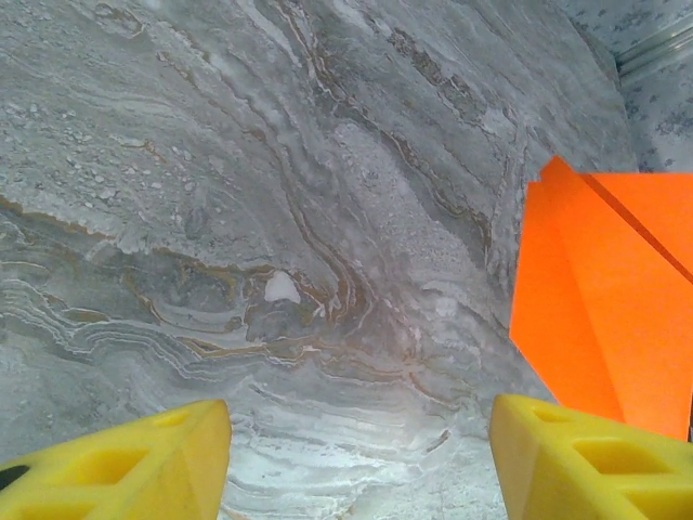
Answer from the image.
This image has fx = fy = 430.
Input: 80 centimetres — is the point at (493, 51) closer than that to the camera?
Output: Yes
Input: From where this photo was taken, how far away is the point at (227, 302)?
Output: 21.7 centimetres
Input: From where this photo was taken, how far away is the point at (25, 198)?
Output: 17.5 centimetres
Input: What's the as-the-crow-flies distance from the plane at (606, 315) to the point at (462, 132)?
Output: 20.5 centimetres
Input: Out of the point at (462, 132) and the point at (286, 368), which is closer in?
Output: The point at (286, 368)
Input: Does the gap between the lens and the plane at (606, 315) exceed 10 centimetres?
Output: Yes
